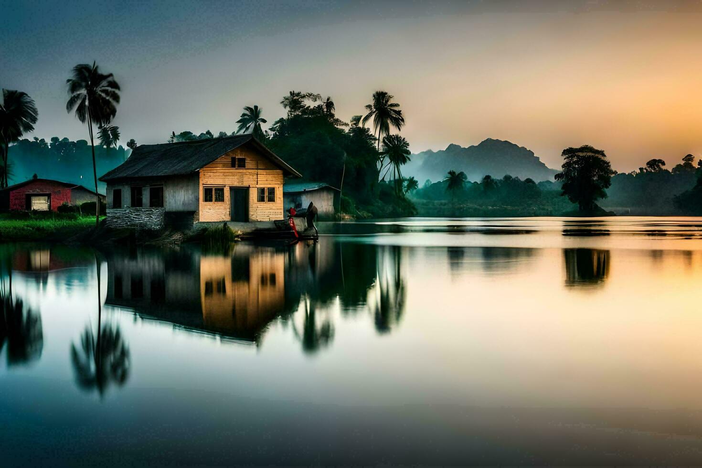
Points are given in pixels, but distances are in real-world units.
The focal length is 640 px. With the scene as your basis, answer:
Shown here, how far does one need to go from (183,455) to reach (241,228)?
3018 centimetres

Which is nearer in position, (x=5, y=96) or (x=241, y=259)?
(x=241, y=259)

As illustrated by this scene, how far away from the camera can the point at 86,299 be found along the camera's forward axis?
1356 cm

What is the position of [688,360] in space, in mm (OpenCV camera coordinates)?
(4196, 1569, 7957)

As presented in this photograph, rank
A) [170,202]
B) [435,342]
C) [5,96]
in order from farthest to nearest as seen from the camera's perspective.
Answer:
[5,96], [170,202], [435,342]

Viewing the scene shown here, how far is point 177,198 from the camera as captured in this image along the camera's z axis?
36.3 meters

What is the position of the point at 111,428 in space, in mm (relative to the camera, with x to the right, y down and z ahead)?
(-2023, 1647, 5422)

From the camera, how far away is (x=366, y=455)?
483cm

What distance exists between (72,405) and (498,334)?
5.93m

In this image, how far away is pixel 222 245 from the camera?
31.2 m

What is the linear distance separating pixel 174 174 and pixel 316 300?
972 inches

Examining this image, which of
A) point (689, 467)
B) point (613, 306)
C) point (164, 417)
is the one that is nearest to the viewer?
point (689, 467)

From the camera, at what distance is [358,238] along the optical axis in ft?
123

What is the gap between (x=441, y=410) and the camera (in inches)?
229

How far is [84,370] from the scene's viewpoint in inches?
292

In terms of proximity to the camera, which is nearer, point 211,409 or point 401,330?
point 211,409

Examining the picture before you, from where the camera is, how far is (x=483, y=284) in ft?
51.9

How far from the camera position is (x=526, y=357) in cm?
801

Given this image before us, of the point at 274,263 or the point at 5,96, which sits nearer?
the point at 274,263

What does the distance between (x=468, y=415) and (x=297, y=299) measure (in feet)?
24.9

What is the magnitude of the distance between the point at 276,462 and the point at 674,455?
3.00m

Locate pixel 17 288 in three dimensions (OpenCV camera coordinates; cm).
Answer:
(-808, 132, 1552)

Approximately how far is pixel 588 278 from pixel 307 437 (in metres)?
13.8
